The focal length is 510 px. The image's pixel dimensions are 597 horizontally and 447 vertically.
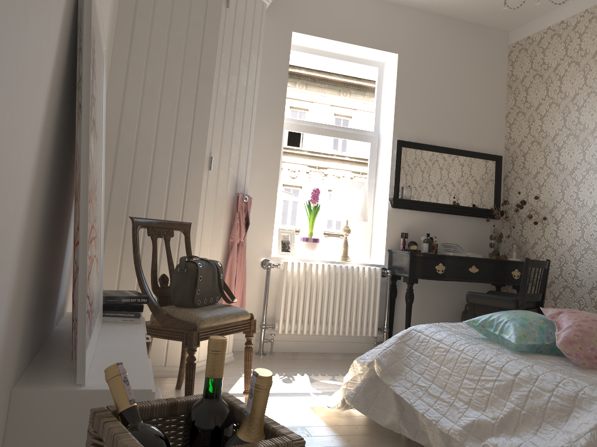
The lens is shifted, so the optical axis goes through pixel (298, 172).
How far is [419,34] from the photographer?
4470 mm

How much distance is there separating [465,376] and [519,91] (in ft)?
10.7

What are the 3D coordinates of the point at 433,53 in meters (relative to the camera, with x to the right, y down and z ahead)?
(1.18, -1.03, 4.50)

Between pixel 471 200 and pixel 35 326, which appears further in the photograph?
pixel 471 200

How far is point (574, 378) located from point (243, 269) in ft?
7.42

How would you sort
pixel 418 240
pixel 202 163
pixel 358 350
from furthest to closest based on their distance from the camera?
pixel 418 240, pixel 358 350, pixel 202 163

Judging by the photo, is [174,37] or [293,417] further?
[174,37]

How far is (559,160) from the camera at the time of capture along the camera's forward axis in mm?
4020

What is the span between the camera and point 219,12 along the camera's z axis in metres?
3.26

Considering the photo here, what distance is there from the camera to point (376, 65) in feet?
15.1

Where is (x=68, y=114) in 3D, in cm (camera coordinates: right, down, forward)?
(-71, -18, 159)

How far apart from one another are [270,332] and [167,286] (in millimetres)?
1366

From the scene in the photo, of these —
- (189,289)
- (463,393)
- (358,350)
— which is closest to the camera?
(463,393)

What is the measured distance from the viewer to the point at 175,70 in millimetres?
3139

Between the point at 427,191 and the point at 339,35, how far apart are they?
149 cm

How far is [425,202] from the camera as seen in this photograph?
426 centimetres

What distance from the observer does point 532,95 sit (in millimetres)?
4382

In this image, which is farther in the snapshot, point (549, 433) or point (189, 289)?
point (189, 289)

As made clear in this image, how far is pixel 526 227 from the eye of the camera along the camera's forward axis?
14.0ft

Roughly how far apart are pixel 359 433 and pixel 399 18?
3.31m

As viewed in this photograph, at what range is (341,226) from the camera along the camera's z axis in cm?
436

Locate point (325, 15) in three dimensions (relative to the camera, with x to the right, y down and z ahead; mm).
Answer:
(222, -1281, 4206)

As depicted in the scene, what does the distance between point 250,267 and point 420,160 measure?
1.69 meters
